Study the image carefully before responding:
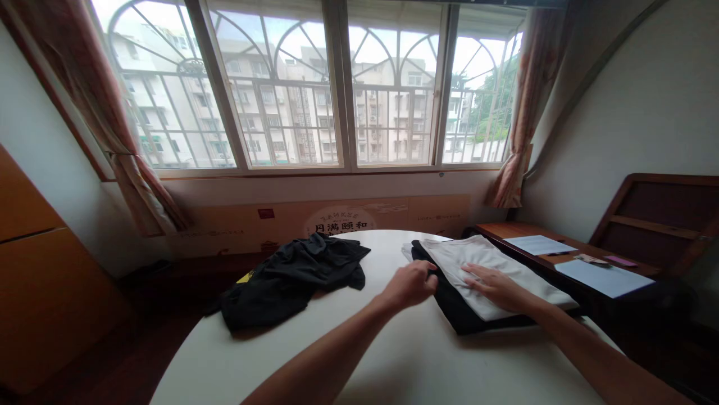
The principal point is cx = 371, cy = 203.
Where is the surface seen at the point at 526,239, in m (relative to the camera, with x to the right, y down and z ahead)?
(1.025, 0.317, 1.189)

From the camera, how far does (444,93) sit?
130.4cm

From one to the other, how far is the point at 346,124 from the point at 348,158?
0.302 meters

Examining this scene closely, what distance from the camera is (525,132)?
1371 millimetres

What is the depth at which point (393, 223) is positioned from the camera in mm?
1601

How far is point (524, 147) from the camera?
4.698 ft

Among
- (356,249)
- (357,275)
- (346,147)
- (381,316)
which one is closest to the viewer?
(381,316)

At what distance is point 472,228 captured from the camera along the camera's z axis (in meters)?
1.498

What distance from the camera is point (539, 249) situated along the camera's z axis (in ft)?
3.423

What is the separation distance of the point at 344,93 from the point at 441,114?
2.409 ft

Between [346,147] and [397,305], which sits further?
[346,147]

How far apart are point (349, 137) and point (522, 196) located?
161.2 cm

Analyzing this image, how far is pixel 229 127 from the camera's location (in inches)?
44.47

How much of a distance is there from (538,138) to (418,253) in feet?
5.711

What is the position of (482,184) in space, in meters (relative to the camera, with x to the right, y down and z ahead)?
(1.020, -0.229, 1.659)

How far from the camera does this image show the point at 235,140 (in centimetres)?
116.6

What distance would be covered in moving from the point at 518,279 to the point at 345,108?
1449mm

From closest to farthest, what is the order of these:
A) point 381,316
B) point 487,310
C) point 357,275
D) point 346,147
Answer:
point 381,316 < point 487,310 < point 357,275 < point 346,147

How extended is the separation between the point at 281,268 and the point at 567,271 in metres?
1.262

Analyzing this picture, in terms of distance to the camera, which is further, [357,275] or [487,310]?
[357,275]

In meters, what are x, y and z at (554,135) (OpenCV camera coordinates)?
(1.380, -0.683, 1.360)

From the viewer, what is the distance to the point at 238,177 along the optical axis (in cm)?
127.1
